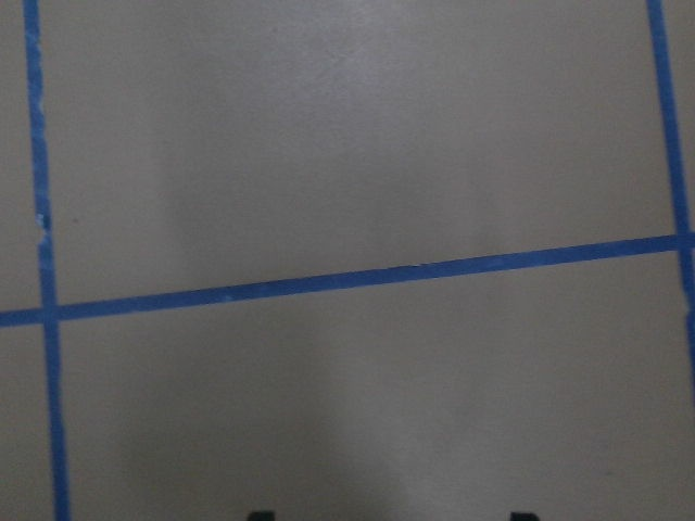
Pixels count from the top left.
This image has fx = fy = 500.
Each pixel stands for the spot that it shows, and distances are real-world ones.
spatial distance pixel (484, 36) to pixel (290, 45): 125 mm
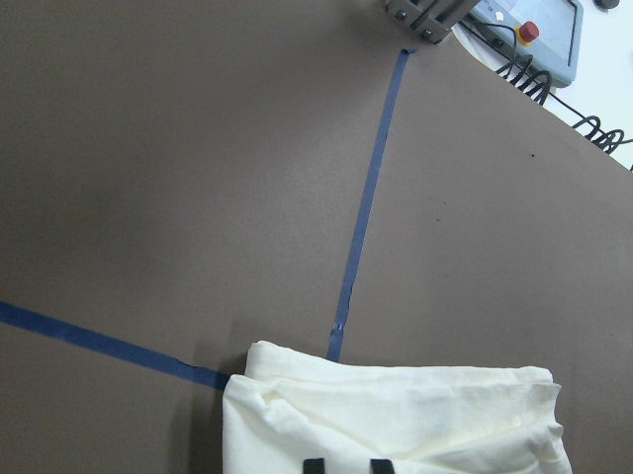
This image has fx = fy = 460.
spatial distance pixel (82, 357) to pixel (358, 42): 341 mm
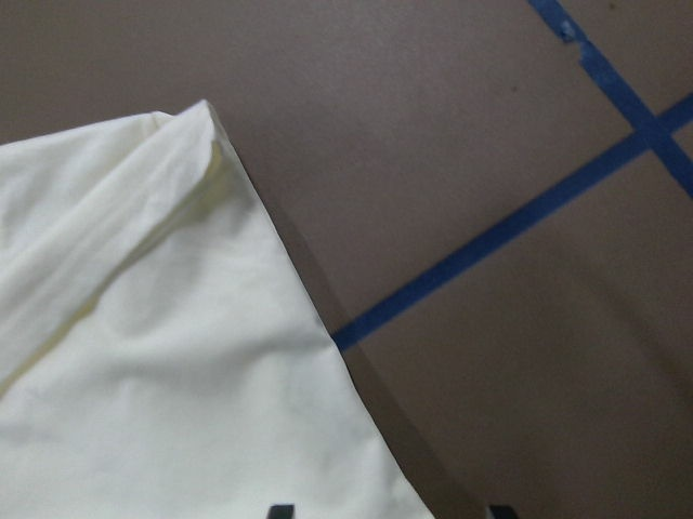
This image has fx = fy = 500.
spatial distance pixel (60, 336) to pixel (570, 371): 248 mm
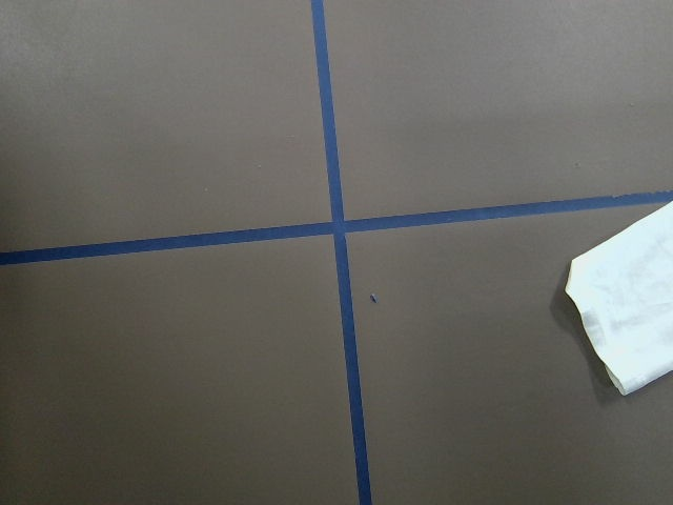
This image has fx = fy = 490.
spatial distance pixel (421, 243) to pixel (363, 299): 66 mm
